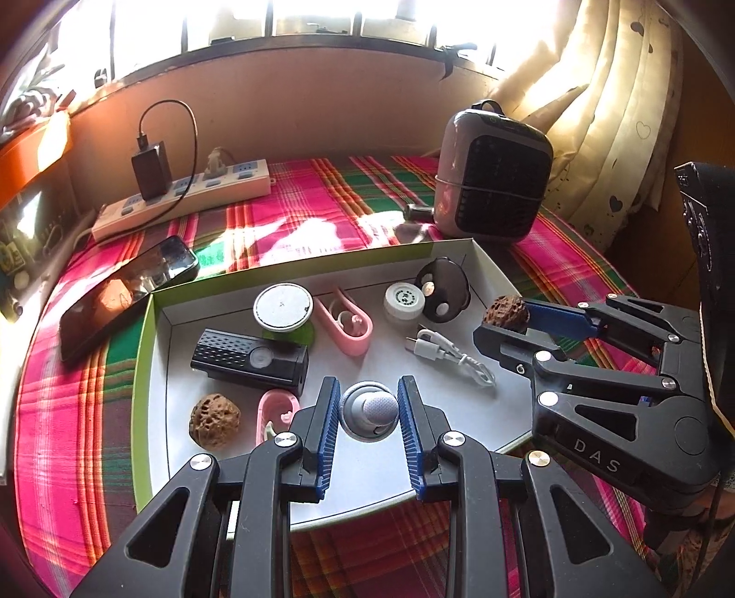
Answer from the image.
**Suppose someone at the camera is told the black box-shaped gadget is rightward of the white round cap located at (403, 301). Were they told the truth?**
No

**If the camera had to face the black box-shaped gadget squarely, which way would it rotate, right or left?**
Left

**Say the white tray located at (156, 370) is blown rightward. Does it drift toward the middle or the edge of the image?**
The middle

